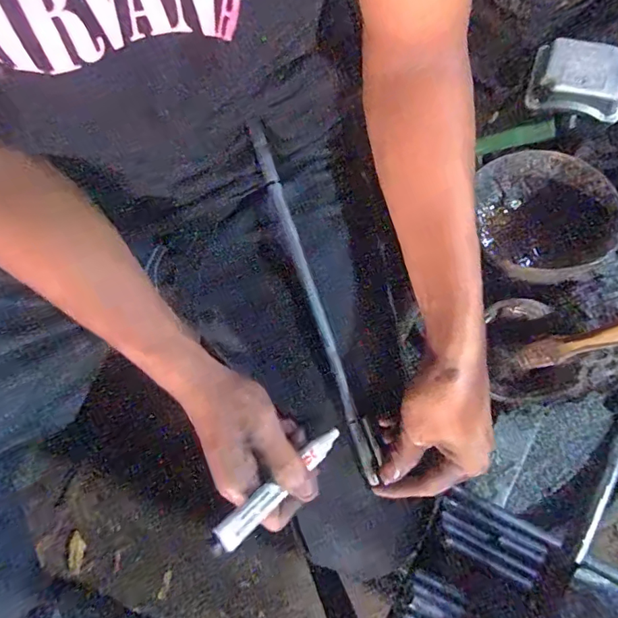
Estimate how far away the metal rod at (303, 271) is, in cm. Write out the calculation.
Endpoints: (255, 120), (378, 485)
Actual span ≈ 31.3 cm
Apparent span = √((378 − 255)² + (485 − 120)²) = 385 px
Focal length ≈ 460 px
Distance from the camera = focal length × actual span / apparent span = 460 × 31.3 / 385 = 37.4 cm
